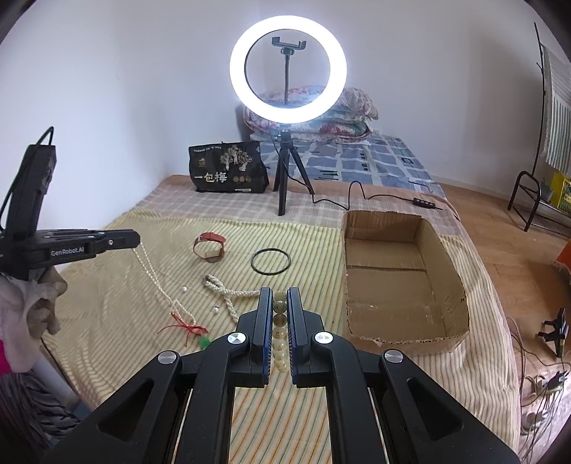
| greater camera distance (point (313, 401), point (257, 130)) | point (257, 130) |
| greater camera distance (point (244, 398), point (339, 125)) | point (339, 125) |
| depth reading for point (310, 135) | 1172 millimetres |
